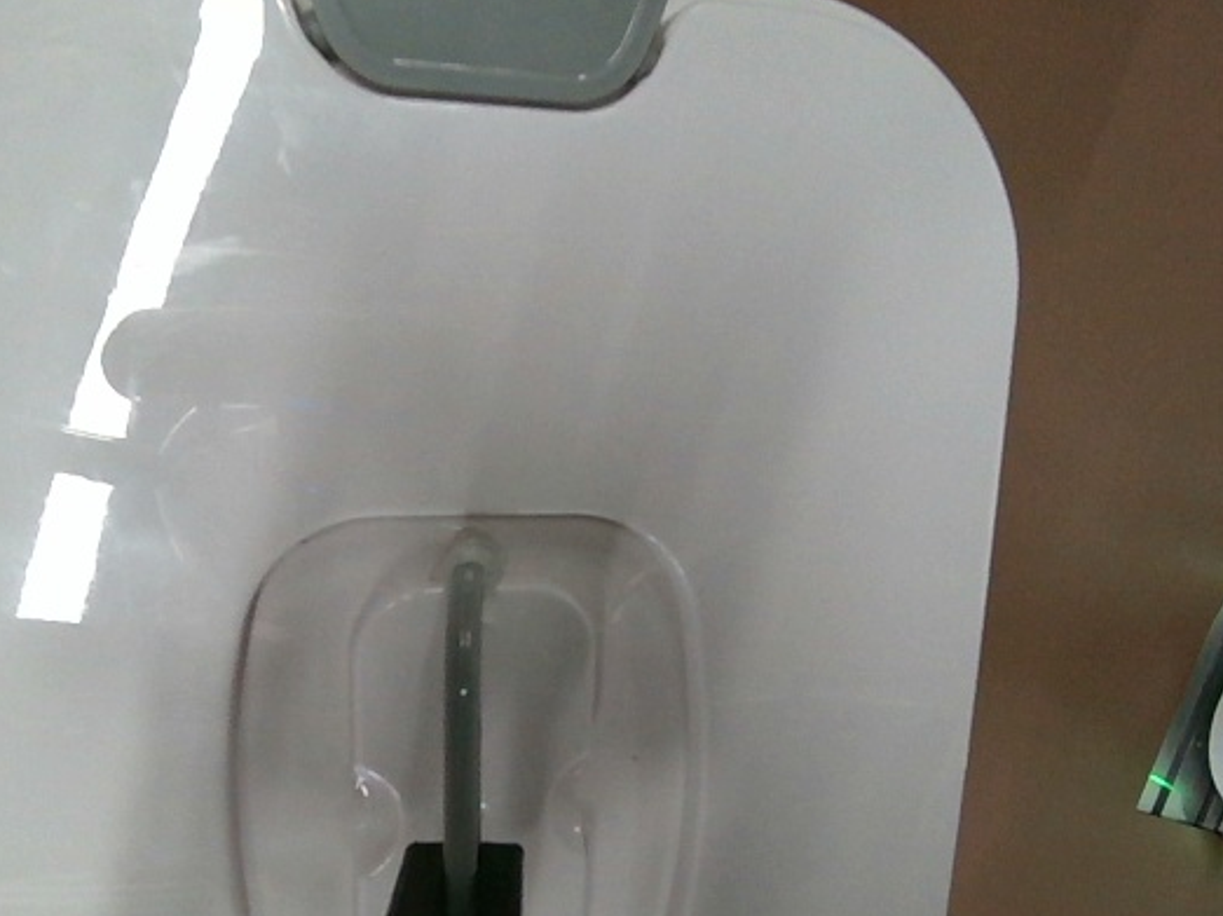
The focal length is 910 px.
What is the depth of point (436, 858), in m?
0.15
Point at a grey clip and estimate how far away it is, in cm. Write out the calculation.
Location: (488, 36)
Edge pixels: (315, 46), (657, 46)
Size in pixels = 657 - 315 = 342 px
Physical size ≈ 6.6 cm
Depth = focal length * physical size / size in pixels = 910 * 6.6 / 342 = 17.6 cm
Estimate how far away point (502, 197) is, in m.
0.18
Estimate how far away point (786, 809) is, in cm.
21.7
